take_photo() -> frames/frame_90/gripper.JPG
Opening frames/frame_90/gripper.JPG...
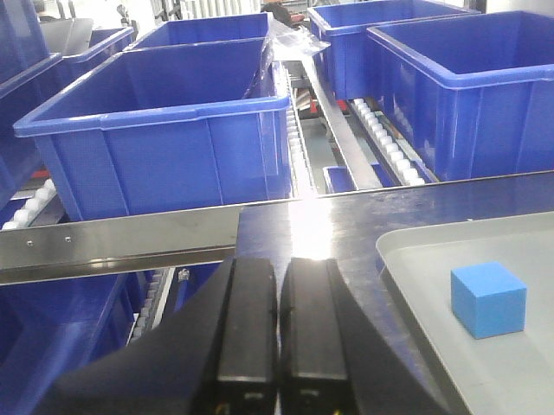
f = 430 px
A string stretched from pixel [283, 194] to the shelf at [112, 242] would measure 27 centimeters.
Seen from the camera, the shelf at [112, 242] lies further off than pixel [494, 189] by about 11 centimeters.
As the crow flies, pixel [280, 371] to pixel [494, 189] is 54 centimeters.
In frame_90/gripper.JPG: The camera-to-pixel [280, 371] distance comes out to 8 centimeters.
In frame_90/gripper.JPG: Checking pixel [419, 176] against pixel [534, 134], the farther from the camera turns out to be pixel [419, 176].
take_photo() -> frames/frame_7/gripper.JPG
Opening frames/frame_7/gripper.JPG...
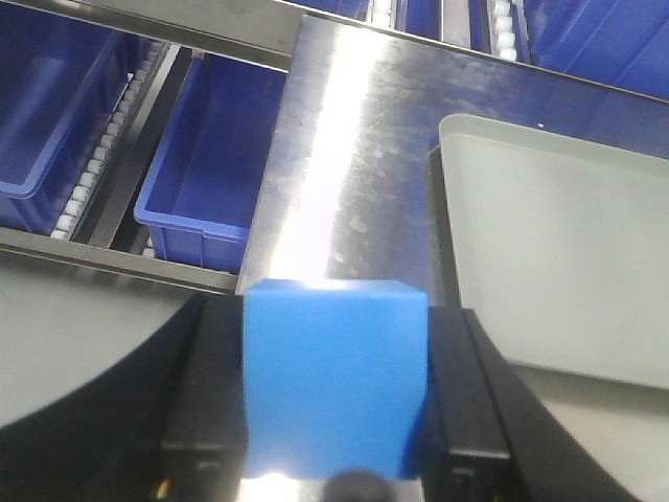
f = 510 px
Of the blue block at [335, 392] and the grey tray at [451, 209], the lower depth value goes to the blue block.
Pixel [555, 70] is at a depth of 62 centimeters.
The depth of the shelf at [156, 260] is 99 centimeters.
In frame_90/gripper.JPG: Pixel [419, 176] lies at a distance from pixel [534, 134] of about 16 centimeters.
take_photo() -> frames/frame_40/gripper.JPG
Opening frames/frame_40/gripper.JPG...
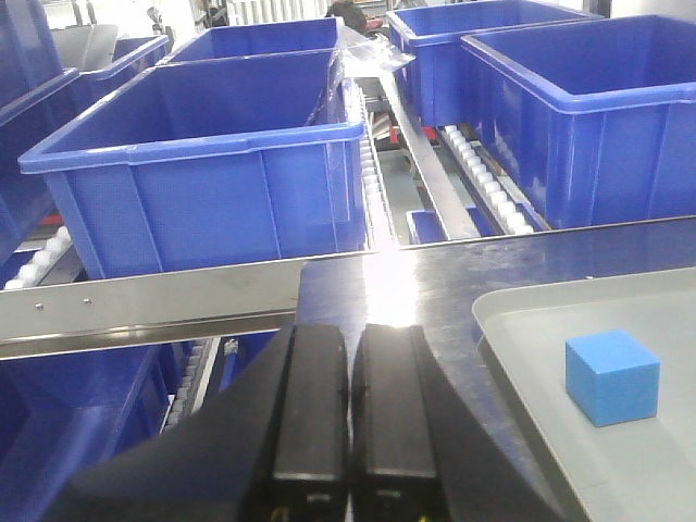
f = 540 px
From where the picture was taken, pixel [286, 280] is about 63 centimeters away.
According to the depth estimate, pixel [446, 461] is 7 centimeters from the camera.
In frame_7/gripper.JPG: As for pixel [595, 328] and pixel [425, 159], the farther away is pixel [425, 159].
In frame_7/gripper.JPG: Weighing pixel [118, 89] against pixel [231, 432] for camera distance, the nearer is pixel [231, 432].
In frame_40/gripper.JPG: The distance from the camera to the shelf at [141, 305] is 65 centimeters.
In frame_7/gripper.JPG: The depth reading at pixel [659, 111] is 59 centimeters.
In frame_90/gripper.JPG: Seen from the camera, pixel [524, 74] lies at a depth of 52 centimeters.
